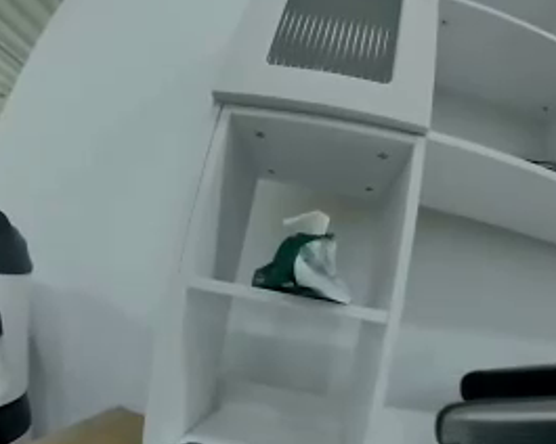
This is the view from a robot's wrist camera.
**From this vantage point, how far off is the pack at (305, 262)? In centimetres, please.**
about 34.6 centimetres

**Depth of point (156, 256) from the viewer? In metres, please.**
about 0.750 metres

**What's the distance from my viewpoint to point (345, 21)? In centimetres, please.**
about 46.4 centimetres

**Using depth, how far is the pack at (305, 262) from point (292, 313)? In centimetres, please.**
about 34.4 centimetres

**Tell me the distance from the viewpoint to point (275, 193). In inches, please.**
about 28.1 inches

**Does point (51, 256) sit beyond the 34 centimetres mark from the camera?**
yep

